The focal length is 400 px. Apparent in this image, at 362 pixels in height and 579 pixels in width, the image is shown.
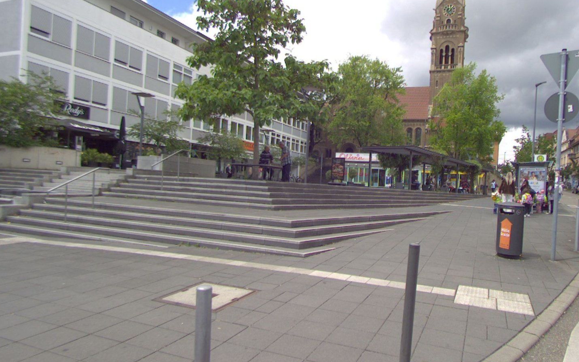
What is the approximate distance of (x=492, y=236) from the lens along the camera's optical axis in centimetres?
977

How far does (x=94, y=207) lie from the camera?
11.0 m

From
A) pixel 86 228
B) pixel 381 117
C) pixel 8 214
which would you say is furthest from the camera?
pixel 381 117

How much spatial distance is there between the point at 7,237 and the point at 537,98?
29.6 meters

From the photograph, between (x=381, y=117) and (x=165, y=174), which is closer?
(x=165, y=174)

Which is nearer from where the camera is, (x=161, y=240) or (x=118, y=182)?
(x=161, y=240)

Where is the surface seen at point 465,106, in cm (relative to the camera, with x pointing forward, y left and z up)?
(5264, -2374, 959)

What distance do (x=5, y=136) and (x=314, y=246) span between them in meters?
18.5

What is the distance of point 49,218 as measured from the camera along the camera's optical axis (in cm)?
1087

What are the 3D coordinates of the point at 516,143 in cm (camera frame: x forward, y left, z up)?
(3187, -1872, 300)

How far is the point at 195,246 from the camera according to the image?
8.28 m

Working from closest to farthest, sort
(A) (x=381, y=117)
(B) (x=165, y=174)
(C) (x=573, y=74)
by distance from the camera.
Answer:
(C) (x=573, y=74) → (B) (x=165, y=174) → (A) (x=381, y=117)

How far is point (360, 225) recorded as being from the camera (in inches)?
399

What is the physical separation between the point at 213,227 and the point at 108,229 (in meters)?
2.57

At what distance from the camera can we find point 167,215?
977 centimetres

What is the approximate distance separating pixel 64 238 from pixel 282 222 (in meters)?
4.92

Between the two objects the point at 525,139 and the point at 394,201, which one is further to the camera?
the point at 525,139

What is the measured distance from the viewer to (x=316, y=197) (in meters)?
12.8

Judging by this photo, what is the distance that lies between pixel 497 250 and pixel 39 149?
2149 centimetres

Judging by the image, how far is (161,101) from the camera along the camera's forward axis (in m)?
35.1

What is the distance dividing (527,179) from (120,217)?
16.6 meters

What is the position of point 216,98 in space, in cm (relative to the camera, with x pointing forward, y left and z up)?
(1210, 215, 233)

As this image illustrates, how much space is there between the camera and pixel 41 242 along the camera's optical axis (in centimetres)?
877
